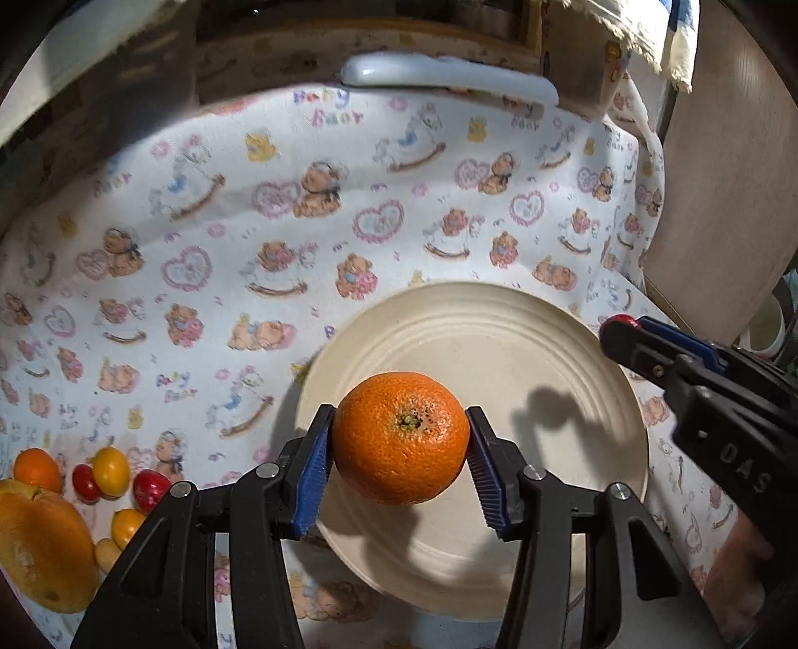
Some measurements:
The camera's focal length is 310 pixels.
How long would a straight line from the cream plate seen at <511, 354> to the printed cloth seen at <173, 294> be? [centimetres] They're about 22.8cm apart.
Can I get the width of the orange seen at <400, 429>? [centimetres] Around 4.6cm, I'd say.
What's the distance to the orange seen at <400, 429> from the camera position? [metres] About 0.090m.
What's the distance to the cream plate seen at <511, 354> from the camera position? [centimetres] Its depth is about 18.8cm.
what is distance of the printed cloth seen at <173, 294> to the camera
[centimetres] The printed cloth seen at <173, 294> sits about 16.3cm away.
